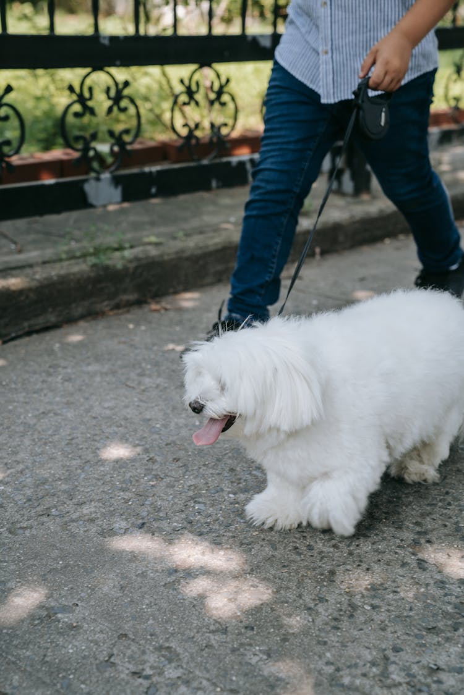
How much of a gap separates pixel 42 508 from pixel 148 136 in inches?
168

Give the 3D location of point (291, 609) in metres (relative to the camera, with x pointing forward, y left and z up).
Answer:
(2.11, -0.16, -0.70)

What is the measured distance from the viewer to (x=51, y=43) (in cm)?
396

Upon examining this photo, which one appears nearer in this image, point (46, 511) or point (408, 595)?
point (408, 595)

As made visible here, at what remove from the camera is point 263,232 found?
325cm

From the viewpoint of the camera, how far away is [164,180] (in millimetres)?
4805

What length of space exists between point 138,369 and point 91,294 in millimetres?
693

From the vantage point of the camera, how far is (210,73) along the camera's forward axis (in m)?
7.21

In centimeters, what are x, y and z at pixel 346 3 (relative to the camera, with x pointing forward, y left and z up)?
(310, -45, 134)

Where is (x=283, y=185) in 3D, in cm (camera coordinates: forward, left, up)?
(322, -21, 66)

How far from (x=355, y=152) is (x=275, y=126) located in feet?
7.98

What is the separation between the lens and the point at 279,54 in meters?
3.30

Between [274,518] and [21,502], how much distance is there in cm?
83

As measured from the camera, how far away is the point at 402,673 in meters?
1.88

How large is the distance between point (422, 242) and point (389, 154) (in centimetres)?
52

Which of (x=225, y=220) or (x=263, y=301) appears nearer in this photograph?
(x=263, y=301)

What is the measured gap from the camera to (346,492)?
2.29 meters

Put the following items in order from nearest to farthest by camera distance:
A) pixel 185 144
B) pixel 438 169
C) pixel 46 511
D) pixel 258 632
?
pixel 258 632 < pixel 46 511 < pixel 185 144 < pixel 438 169

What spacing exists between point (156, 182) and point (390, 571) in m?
3.11

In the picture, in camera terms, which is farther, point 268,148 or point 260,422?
point 268,148

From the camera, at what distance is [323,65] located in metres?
3.12

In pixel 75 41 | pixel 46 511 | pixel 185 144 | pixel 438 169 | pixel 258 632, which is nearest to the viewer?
pixel 258 632

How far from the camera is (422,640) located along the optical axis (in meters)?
1.98
